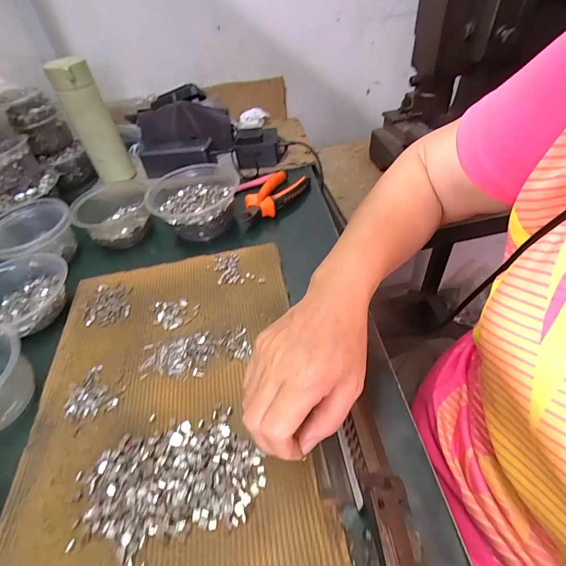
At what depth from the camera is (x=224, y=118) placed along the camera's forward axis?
0.644m

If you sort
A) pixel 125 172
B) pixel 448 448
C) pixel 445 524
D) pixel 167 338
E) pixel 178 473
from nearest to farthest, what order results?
pixel 445 524, pixel 178 473, pixel 448 448, pixel 167 338, pixel 125 172

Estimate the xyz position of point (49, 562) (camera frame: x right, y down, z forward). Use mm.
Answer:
(-170, 204, 246)

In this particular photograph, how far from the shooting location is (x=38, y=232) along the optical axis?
489 millimetres

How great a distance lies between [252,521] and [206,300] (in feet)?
0.758

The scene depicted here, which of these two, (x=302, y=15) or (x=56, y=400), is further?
(x=302, y=15)

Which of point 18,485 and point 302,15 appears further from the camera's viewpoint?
point 302,15

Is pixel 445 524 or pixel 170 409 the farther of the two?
pixel 170 409

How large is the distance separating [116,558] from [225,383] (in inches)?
5.73

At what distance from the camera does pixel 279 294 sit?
1.310 feet

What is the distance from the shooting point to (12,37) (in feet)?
1.860

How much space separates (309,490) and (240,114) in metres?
0.730

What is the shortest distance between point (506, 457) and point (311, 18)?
0.784 metres

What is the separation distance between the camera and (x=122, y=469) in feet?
0.897

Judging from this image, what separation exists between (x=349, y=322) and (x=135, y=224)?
386 millimetres

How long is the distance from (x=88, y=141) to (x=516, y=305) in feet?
2.163

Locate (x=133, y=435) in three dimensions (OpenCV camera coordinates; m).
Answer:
(-0.133, 0.136, 0.301)

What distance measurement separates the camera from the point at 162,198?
0.614m

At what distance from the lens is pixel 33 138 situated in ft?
1.874

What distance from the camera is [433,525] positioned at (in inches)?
9.39

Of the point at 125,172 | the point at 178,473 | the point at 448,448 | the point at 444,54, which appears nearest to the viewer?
the point at 178,473

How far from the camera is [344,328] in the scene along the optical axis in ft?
0.786

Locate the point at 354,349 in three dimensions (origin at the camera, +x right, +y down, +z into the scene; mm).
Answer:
(50, 47, 236)
